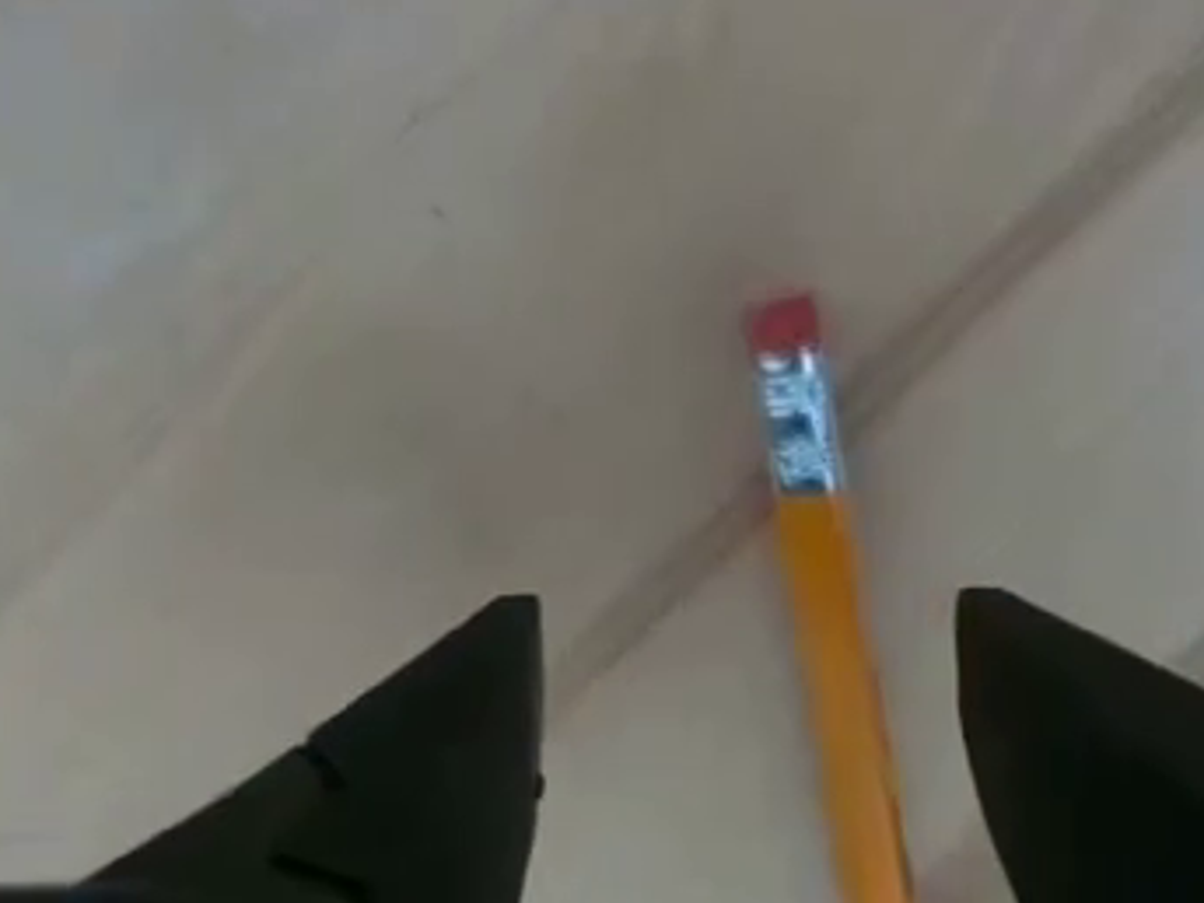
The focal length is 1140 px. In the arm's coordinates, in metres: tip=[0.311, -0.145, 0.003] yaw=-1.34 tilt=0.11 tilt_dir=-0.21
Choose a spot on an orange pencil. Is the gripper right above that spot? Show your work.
Orange pencil: at (827, 614)
Where the gripper would land: (725, 583)
Gap right in the picture ≈ 0.011 m
Gap up in the picture ≈ -0.003 m
Picture right, in the arm's axes = (cos(yaw), sin(yaw)) = (cos(-1.34), sin(-1.34)) = (0.229, -0.973)
Picture up, in the arm's axes = (-sin(yaw), cos(yaw)) = (0.973, 0.229)
Move = gap right × picture right + gap up × picture up = 0.011 × (0.229, -0.973) + (-0.003) × (0.973, 0.229) = (0.000, -0.011) m
New position = tip + move = (0.311, -0.145) + (0.000, -0.011) = (0.311, -0.156) m
Distance to move = √(0.000² + (-0.011)²) = 0.011 m
Lined up (within 0.02 m)? 0.011 < 0.02, so yes
